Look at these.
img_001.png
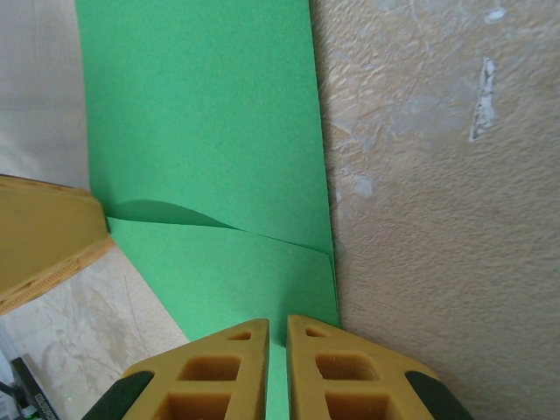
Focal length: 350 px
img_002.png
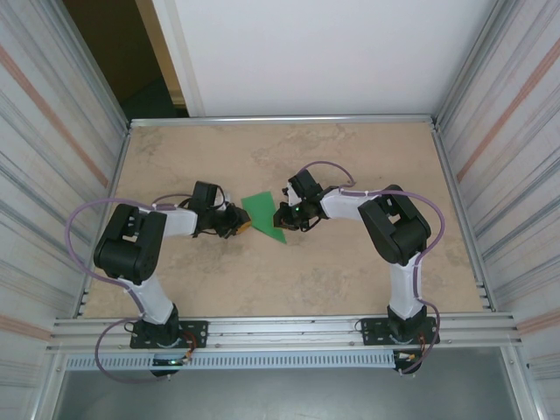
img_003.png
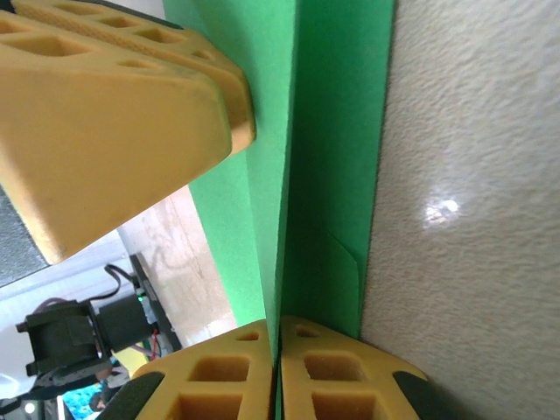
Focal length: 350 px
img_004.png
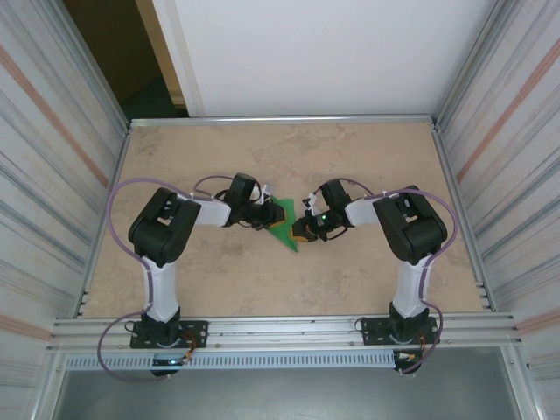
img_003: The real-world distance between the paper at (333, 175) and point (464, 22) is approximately 1.3 inches.
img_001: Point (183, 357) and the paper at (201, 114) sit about 2.4 inches from each other.
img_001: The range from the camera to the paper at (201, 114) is 3.8 inches.
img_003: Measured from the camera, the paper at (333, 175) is 2.6 inches away.
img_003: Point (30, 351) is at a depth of 14.1 inches.
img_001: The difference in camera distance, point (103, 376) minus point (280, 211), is 5.2 inches.
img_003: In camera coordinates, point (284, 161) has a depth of 2.5 inches.
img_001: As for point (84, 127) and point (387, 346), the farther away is point (84, 127).
